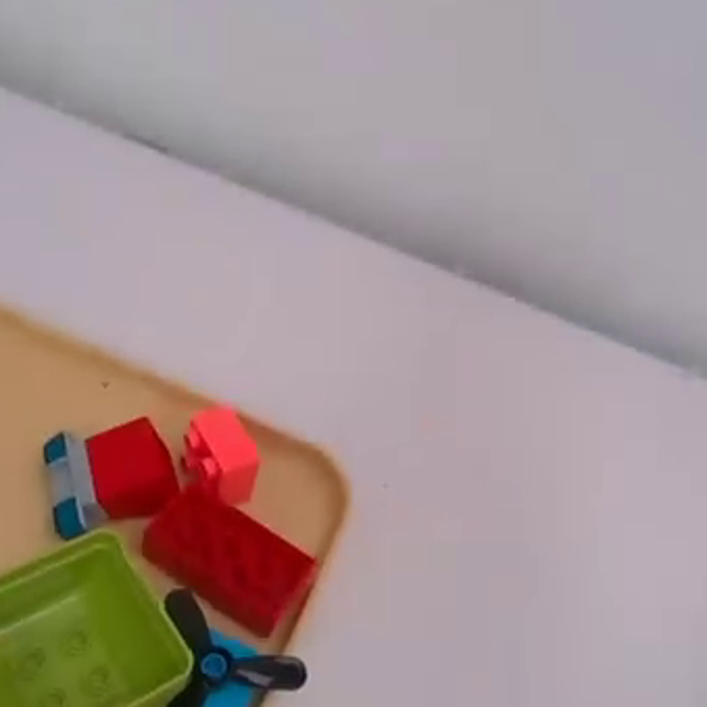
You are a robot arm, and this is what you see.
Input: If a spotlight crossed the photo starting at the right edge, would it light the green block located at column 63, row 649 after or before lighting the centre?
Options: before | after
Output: after
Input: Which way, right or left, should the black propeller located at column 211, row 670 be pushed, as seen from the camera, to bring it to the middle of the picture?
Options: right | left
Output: right
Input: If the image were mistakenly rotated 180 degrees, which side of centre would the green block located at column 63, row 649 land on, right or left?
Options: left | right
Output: right
